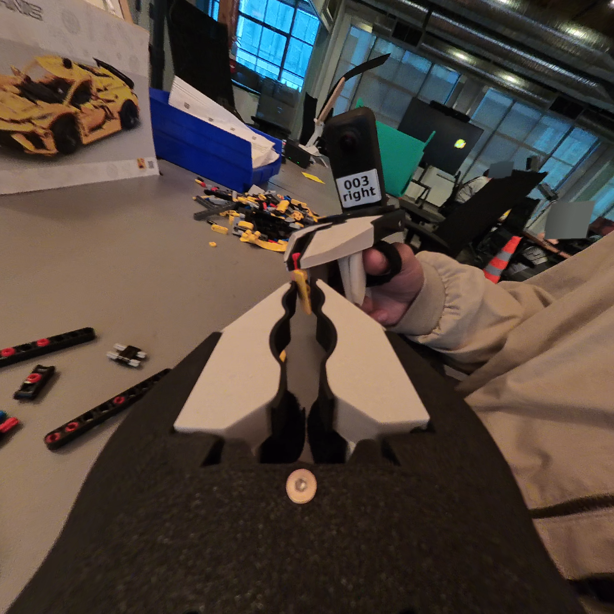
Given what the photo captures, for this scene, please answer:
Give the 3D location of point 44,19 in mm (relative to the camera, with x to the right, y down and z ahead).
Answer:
(-271, -297, 266)

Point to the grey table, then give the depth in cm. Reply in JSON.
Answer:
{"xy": [133, 265], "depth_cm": 27.3}

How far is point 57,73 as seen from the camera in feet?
0.958

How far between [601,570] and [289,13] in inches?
295.27

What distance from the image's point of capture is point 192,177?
53.4cm

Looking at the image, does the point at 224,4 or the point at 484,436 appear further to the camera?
the point at 224,4

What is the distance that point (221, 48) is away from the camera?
4.260 ft

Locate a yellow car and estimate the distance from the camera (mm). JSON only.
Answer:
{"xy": [66, 106], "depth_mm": 311}

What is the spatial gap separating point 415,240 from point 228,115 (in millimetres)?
859

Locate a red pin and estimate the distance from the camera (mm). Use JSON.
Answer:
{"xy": [295, 259], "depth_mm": 141}

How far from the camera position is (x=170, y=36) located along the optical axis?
1026mm

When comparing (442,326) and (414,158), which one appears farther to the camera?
(414,158)

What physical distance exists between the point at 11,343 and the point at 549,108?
23.650 feet

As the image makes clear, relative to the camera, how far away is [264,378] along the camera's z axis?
0.252 feet

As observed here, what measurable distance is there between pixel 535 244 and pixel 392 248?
12.606 ft

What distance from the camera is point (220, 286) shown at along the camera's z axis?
298mm

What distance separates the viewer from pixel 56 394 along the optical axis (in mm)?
162

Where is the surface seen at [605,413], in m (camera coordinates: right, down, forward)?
(0.215, 0.077, 0.185)

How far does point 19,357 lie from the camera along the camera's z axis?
6.53 inches

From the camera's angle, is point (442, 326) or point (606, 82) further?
point (606, 82)
